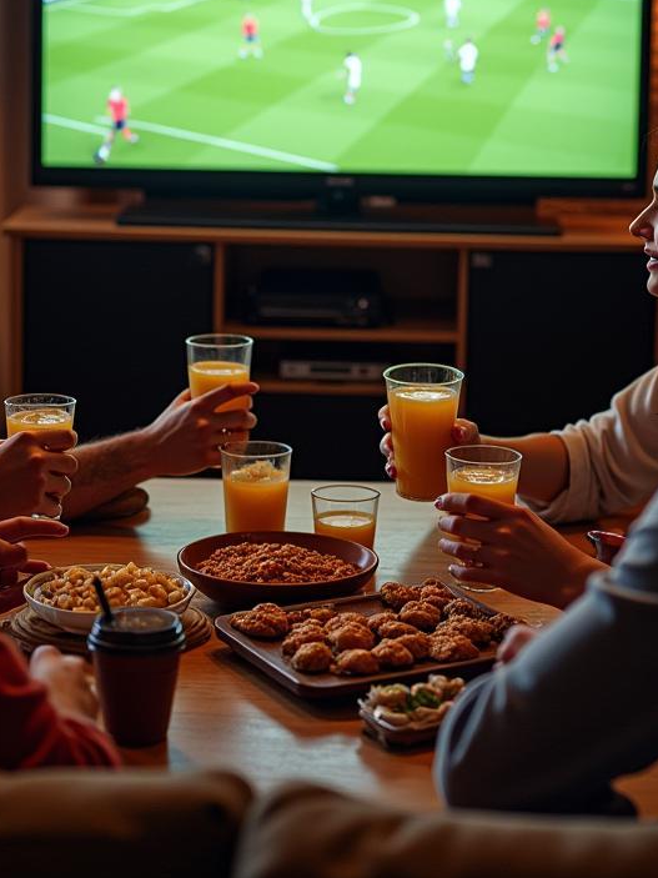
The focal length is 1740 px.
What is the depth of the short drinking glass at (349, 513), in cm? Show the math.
Opposite edges: (312, 517), (377, 517)
Physical size ≈ 8.4 cm
Apparent size = 377 - 312 = 65 px
Distance from the camera = focal length · physical size / apparent size = 1740 · 8.4 / 65 = 224.9 cm
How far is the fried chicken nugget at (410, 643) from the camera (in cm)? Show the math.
Opposite edges: (391, 639), (430, 639)
Physical size ≈ 4.1 cm
Apparent size = 430 - 391 = 39 px
Distance from the camera = focal length · physical size / apparent size = 1740 · 4.1 / 39 = 182.9 cm
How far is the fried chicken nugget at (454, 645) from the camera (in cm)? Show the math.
Opposite edges: (430, 650), (479, 649)
Physical size ≈ 5.1 cm
Apparent size = √((479 - 430)² + (650 - 649)²) = 49 px
Distance from the camera = focal length · physical size / apparent size = 1740 · 5.1 / 49 = 181.1 cm
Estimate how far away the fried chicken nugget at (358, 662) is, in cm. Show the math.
Opposite edges: (333, 663), (379, 663)
Physical size ≈ 4.6 cm
Apparent size = 379 - 333 = 46 px
Distance from the camera = focal length · physical size / apparent size = 1740 · 4.6 / 46 = 174.0 cm
